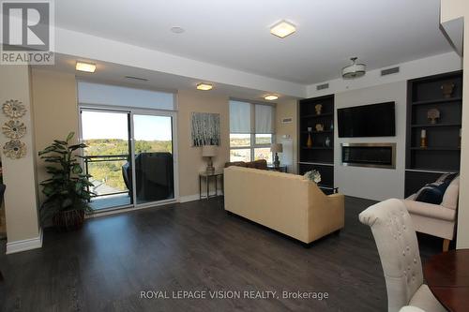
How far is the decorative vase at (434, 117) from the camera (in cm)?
435.9
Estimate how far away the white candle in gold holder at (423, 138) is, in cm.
450.0
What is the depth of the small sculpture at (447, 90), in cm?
414.8
